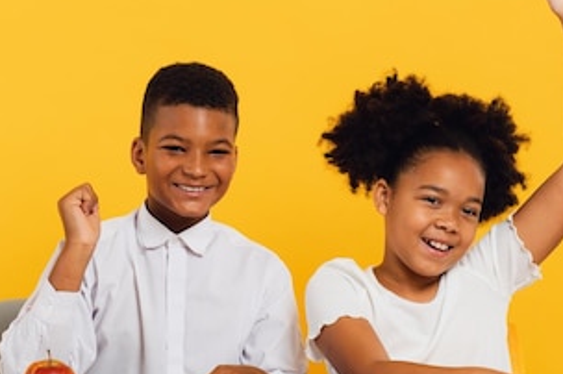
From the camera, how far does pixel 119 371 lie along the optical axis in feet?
10.1

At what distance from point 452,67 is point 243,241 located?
1070 mm

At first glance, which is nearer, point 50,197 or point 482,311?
point 482,311

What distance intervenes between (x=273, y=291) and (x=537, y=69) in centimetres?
125

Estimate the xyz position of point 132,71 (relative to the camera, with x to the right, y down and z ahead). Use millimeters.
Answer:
(-378, -293, 3886)

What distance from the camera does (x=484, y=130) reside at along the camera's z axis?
10.2 ft

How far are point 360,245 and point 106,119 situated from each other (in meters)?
0.73

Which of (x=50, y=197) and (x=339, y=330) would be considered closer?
(x=339, y=330)

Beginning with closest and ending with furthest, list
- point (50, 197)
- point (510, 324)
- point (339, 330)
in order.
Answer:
point (339, 330), point (510, 324), point (50, 197)

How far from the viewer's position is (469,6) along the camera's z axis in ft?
13.0

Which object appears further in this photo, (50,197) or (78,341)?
(50,197)

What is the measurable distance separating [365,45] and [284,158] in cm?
36

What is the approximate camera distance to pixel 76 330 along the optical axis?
2909 millimetres

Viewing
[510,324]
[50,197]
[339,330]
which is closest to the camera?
[339,330]

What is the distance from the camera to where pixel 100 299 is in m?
3.07

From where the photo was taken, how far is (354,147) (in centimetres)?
316

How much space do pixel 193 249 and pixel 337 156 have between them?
366mm

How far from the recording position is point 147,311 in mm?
3069

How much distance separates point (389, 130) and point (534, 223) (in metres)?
0.34

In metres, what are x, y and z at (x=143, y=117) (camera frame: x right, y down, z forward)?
(-0.28, -0.14, 3.13)

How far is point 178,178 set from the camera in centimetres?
300

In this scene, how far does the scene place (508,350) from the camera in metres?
3.10

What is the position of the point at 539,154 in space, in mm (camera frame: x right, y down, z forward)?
(670, -84, 4032)
